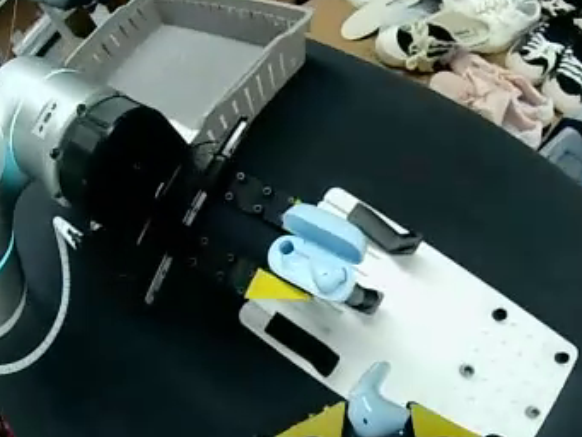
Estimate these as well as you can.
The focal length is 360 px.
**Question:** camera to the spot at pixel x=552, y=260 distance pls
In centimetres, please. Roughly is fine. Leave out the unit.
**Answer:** 29

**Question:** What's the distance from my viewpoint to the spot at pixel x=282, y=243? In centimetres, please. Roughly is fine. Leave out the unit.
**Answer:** 20

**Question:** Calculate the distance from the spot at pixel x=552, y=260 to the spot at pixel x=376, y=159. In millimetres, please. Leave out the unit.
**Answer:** 214

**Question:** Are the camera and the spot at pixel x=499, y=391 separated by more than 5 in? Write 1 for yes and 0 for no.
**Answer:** 1

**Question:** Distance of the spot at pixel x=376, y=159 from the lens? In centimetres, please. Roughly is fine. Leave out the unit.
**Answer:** 37

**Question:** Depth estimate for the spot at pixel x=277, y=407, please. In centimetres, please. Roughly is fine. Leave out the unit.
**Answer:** 30

